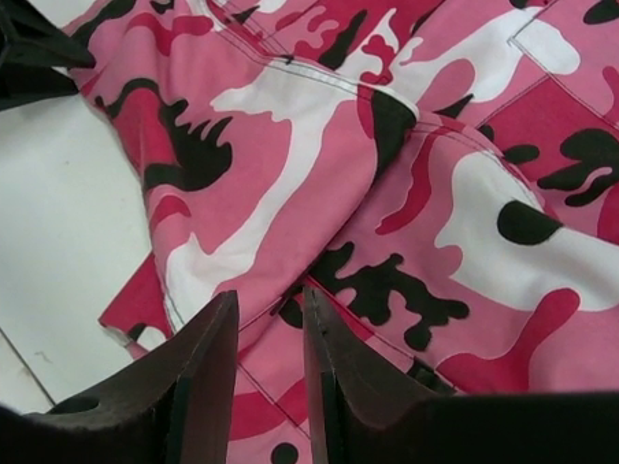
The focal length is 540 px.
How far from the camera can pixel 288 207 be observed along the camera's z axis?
32.7 centimetres

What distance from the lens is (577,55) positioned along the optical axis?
1.091 feet

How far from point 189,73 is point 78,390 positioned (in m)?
0.243

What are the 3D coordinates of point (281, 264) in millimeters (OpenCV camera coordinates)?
(-16, 19, 308)

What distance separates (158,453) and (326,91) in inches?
11.87

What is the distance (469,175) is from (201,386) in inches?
8.87

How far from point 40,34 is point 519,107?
0.341 m

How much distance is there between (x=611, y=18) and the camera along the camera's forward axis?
341mm

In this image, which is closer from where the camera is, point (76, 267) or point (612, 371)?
point (612, 371)

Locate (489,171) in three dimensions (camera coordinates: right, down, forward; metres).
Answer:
(0.094, -0.031, 0.285)

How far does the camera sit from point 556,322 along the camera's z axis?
239 mm

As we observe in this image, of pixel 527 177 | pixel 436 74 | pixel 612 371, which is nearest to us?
pixel 612 371

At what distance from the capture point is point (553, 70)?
32.7cm

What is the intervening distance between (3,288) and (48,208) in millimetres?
67

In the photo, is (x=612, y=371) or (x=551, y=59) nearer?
(x=612, y=371)

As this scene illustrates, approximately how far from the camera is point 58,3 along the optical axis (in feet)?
1.683

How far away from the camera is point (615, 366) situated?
8.72 inches

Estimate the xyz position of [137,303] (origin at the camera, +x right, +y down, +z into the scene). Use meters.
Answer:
(-0.110, 0.045, 0.341)

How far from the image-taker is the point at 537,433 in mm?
33

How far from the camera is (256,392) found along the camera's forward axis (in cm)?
30.0

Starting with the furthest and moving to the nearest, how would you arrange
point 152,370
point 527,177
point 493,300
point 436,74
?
point 436,74, point 527,177, point 493,300, point 152,370

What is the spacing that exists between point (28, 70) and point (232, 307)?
1.243 ft

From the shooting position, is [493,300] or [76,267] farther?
[76,267]
